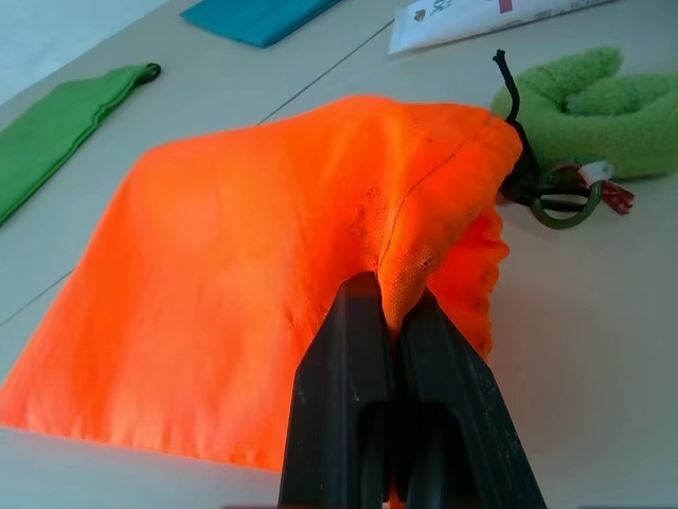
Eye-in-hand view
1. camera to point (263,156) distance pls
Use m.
~0.132 m
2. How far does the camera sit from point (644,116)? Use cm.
~14.0 cm
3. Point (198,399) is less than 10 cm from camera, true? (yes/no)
No
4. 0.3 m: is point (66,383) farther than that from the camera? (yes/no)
No
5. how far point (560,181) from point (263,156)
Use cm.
~10.7 cm
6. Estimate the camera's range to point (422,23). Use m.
~0.273 m
